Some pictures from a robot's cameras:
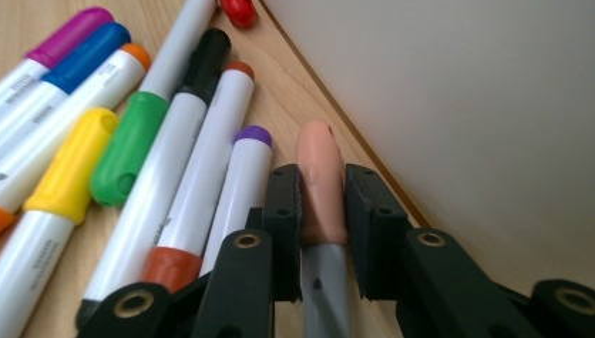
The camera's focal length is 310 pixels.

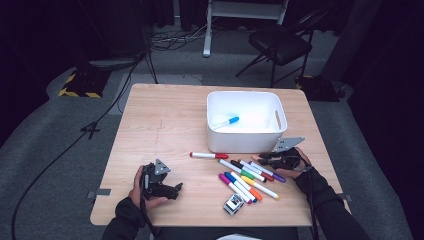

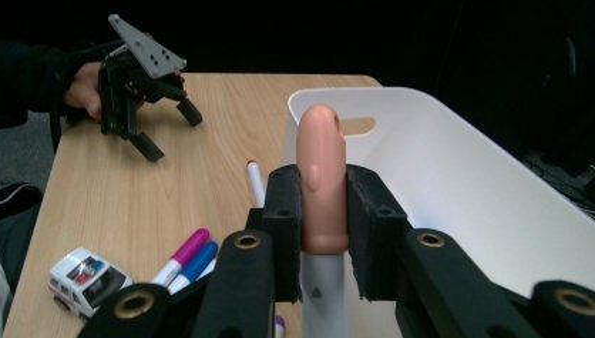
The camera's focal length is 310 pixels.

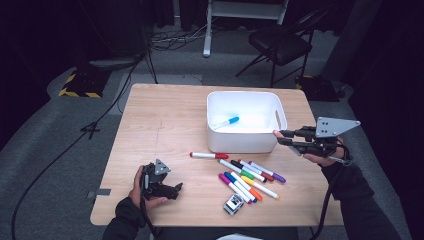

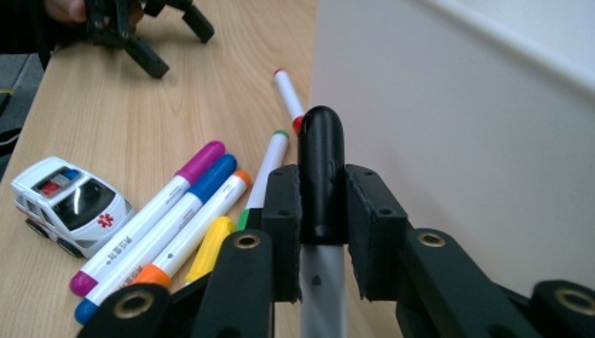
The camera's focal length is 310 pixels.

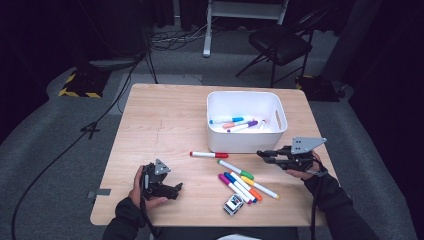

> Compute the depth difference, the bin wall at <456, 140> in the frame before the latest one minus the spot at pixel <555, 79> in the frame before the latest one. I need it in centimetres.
3.8 cm
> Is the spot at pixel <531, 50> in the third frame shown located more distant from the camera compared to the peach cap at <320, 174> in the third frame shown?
Yes
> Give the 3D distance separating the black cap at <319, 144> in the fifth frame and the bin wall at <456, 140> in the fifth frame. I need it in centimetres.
5.4 cm
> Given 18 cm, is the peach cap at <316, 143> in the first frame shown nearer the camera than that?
Yes
